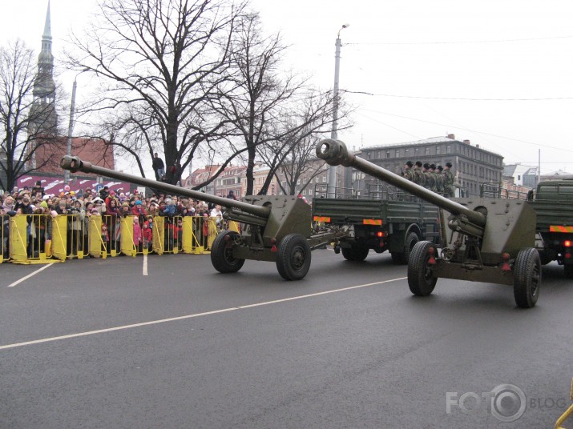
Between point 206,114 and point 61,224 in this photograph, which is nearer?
point 61,224

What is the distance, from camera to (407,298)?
28.5ft

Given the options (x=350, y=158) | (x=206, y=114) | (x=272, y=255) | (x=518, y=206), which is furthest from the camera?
(x=206, y=114)

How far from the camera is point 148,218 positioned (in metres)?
15.8

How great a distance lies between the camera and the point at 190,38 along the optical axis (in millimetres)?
21625

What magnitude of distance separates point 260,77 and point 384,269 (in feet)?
38.0

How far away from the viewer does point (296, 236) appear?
34.8 feet

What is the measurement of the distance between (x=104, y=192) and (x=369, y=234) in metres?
9.62

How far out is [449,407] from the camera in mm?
3984

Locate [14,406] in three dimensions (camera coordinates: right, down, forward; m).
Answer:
(-1.98, 1.40, 3.84)

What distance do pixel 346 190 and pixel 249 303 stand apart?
998cm

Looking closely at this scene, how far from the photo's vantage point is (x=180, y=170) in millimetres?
21812

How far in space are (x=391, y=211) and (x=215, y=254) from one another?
4.66 meters

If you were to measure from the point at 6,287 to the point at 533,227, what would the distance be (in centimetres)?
921

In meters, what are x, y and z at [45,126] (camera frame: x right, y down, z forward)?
(-16.70, -6.07, 36.53)

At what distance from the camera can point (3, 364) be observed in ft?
15.8

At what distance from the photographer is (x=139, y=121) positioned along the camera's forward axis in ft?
69.9

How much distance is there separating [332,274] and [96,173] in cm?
580

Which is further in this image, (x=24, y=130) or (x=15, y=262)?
(x=24, y=130)

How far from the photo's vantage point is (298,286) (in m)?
9.73

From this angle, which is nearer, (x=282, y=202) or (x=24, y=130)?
(x=282, y=202)

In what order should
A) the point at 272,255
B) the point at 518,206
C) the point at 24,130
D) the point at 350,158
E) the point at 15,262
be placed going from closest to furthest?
1. the point at 350,158
2. the point at 518,206
3. the point at 272,255
4. the point at 15,262
5. the point at 24,130

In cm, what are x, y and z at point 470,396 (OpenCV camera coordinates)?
(147, 146, 422)
